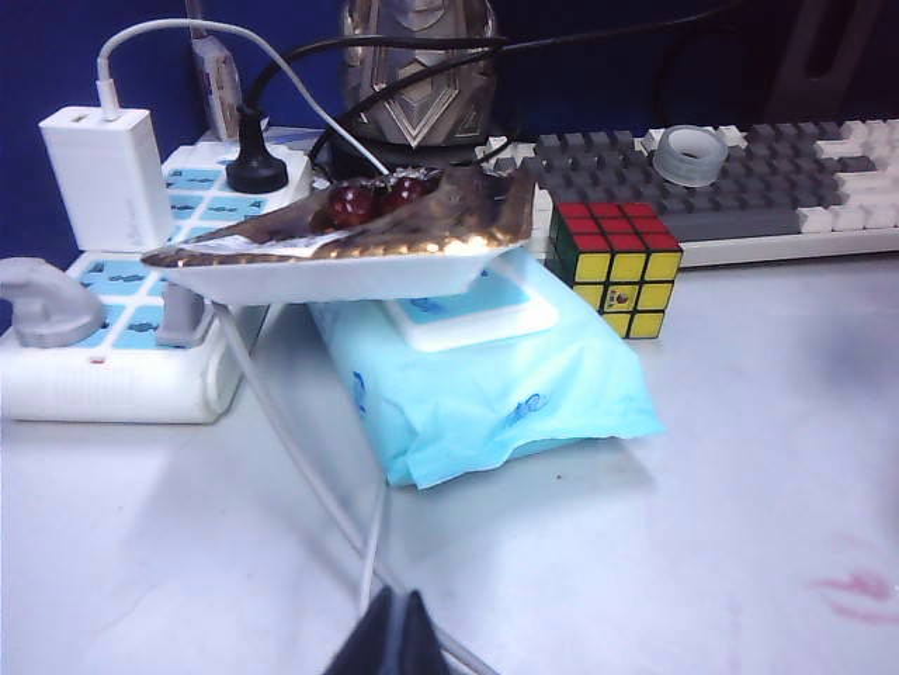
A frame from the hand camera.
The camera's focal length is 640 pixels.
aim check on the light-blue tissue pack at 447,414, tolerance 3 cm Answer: nope
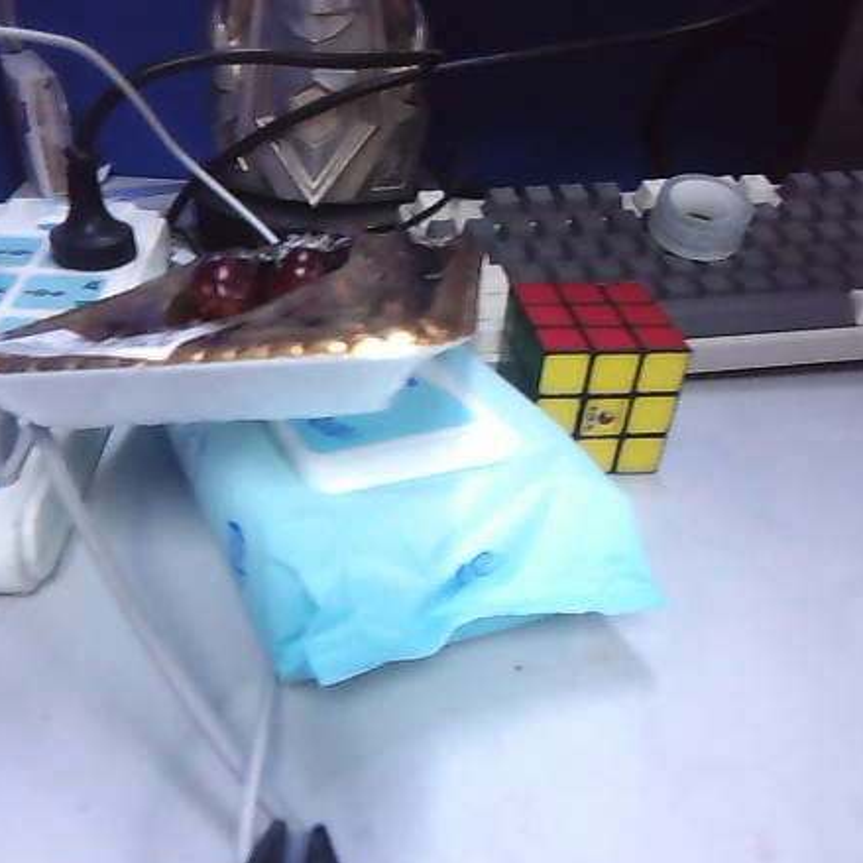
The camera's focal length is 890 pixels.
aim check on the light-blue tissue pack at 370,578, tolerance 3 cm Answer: nope
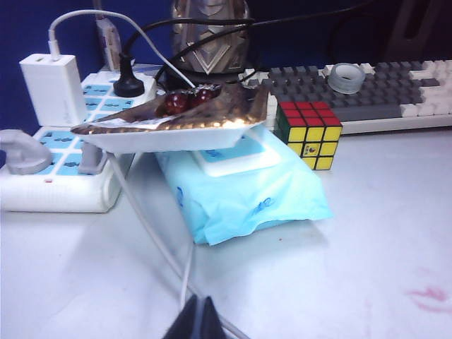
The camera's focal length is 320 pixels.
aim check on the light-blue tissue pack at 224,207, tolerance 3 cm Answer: nope
